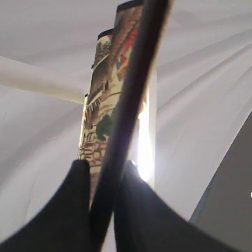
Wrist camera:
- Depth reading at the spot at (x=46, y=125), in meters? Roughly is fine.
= 1.3
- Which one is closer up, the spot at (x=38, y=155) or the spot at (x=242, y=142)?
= spot at (x=38, y=155)
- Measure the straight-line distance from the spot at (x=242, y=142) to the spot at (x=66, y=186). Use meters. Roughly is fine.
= 1.6
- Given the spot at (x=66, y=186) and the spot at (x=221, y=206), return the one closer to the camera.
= spot at (x=66, y=186)
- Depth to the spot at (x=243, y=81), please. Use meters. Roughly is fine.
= 1.4
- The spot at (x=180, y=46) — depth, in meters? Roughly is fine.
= 1.3
